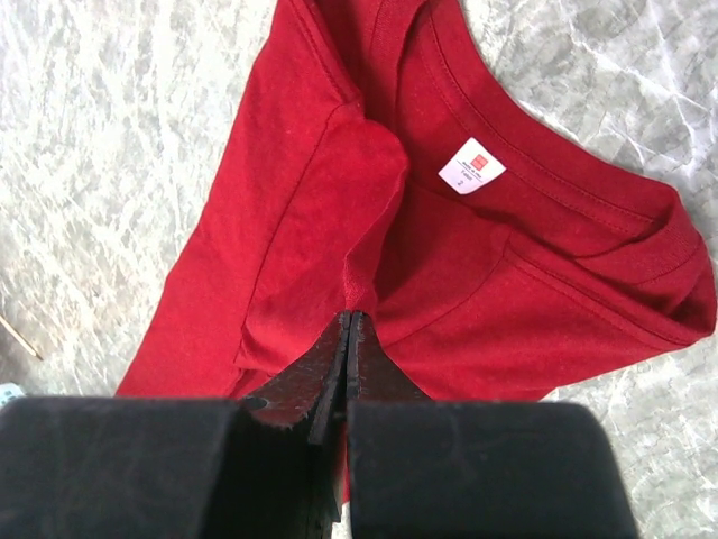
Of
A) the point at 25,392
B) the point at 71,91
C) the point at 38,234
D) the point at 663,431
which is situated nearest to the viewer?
the point at 663,431

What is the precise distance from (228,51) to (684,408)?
34.0 centimetres

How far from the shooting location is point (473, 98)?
22.2 cm

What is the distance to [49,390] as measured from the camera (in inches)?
24.65

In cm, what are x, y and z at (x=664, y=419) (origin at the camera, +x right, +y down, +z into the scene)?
(15.8, 8.1, 23.2)

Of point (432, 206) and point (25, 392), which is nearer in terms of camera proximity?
point (432, 206)

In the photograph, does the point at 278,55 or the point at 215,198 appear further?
the point at 215,198

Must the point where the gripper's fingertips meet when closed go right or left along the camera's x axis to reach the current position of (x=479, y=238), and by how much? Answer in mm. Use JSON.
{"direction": "right", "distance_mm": 66}

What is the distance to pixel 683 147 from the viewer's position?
0.190 metres

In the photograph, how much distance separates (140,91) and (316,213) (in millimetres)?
186

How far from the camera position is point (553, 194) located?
21.7 cm

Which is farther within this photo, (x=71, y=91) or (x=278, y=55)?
(x=71, y=91)

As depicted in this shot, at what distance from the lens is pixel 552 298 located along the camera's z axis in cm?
23.0

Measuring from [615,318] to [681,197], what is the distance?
62 millimetres

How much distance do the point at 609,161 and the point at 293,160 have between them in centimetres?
17.6

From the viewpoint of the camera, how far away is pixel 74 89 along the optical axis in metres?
0.378

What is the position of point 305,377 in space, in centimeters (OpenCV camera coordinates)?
(-1.2, 2.2, 8.8)

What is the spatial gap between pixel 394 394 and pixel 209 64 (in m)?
0.295

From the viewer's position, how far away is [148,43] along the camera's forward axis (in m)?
0.319

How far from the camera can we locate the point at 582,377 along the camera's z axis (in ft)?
0.780

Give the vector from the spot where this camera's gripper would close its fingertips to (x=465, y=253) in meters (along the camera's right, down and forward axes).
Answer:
(0.059, -0.026, 0.096)

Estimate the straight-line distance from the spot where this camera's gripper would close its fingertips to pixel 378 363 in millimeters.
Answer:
53

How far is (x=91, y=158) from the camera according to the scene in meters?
0.399

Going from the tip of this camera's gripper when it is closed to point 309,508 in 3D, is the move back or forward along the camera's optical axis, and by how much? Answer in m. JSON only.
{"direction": "back", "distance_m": 0.085}

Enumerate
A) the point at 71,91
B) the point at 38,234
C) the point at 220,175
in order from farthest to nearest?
the point at 38,234
the point at 71,91
the point at 220,175

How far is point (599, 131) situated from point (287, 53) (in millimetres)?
173

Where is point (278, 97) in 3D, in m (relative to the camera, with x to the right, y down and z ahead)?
(-0.054, -0.103, 0.267)
